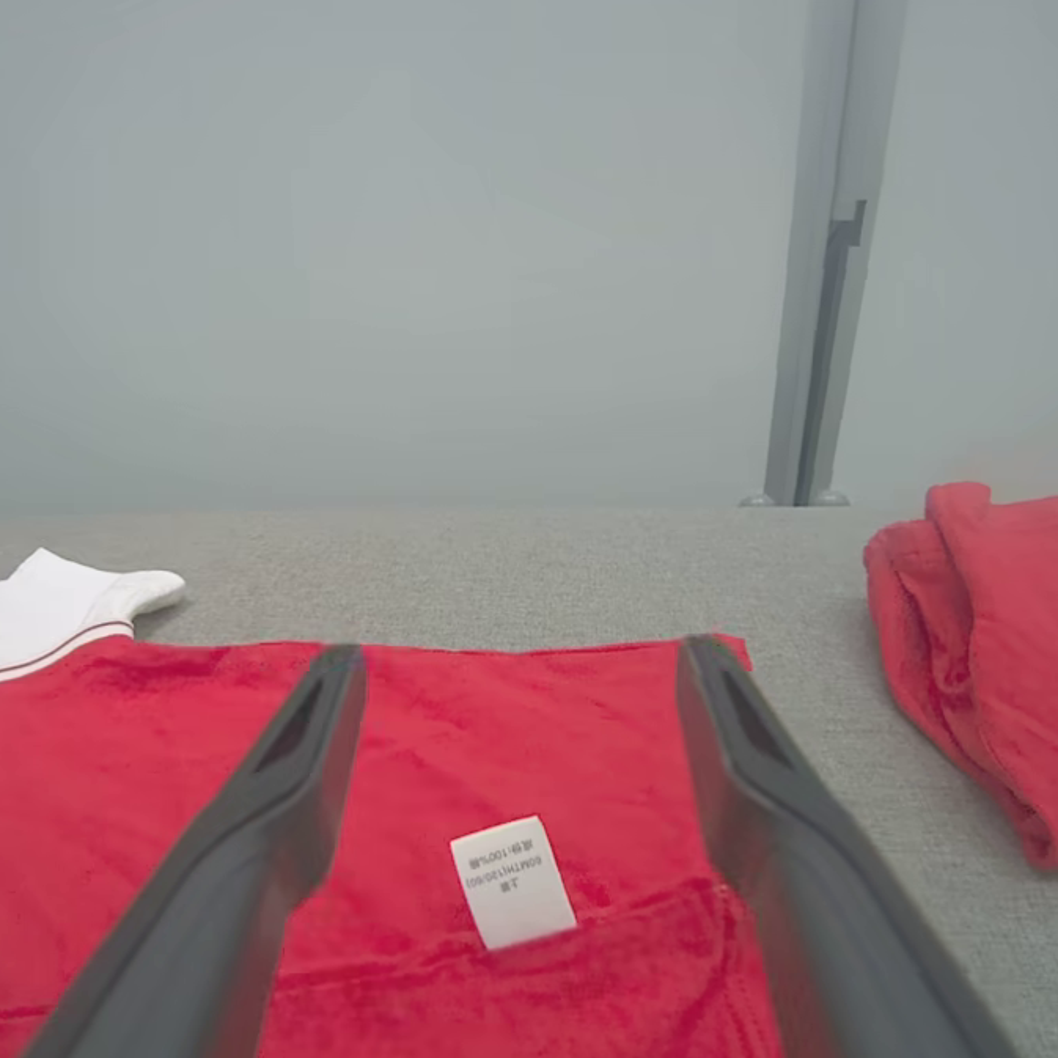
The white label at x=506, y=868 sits eight inches from the camera.
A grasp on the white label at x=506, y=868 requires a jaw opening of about one inch.
